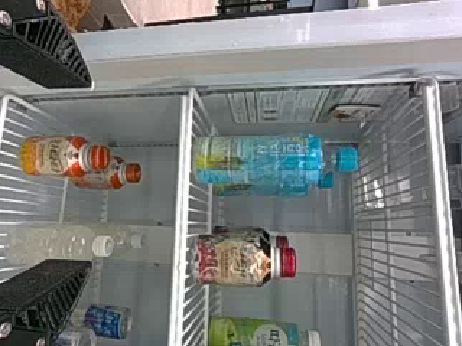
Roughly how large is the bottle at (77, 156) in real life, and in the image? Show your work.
Physical span ≈ 13.3 cm
Opposite edges: (19, 156), (110, 156)
Span in pixels = 110 − 19 = 91 px
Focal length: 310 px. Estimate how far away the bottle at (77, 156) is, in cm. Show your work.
Distance = focal length × physical span / span in pixels = 310 × 13.3 / 91 = 45.3 cm
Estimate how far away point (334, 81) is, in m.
0.397
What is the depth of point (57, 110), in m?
0.539
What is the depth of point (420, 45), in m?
0.316
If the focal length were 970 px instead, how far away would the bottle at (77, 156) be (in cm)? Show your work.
Distance = focal length × physical span / span in pixels = 970 × 13.3 / 91 = 141.8 cm
